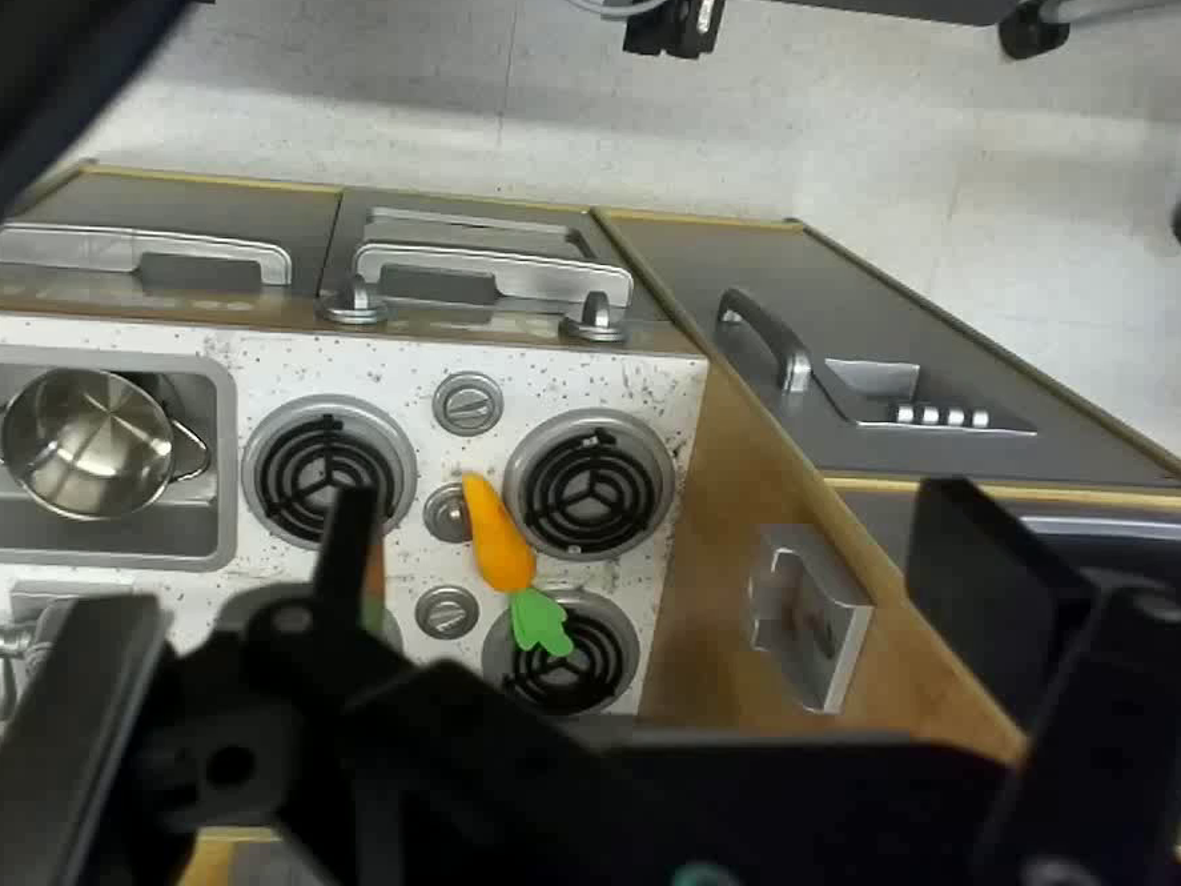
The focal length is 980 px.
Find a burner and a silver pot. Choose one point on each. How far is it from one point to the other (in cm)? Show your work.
Burner: at (586, 484), depth ≈ 75.6 cm
Silver pot: at (89, 431), depth ≈ 74.7 cm
Offset in the image plane ≈ 38.3 cm
Depth offset = 75.6 - 74.7 = 0.9 cm
Straight-line distance = √(offset in the image plane² + depth offset²) = √(38.3² + 0.9²) = 38.3 cm
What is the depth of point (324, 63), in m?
1.18
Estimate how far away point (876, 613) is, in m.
0.50
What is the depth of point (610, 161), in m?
1.25
